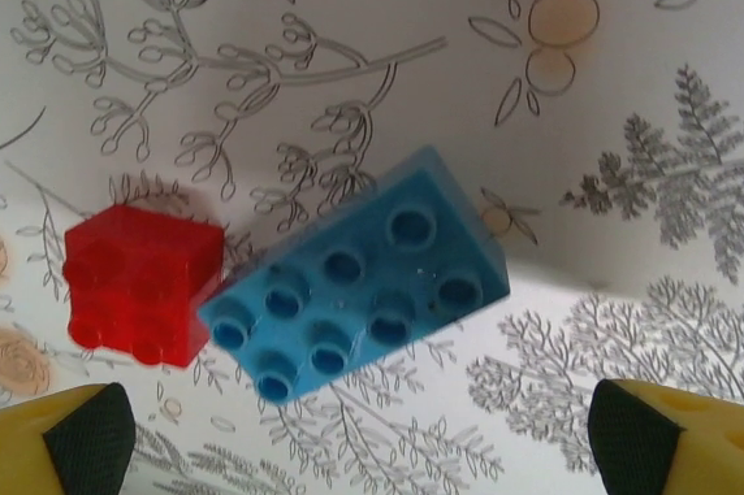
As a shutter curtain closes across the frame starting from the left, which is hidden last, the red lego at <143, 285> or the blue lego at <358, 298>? the blue lego
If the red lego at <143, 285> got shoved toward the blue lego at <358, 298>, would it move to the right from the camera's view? yes
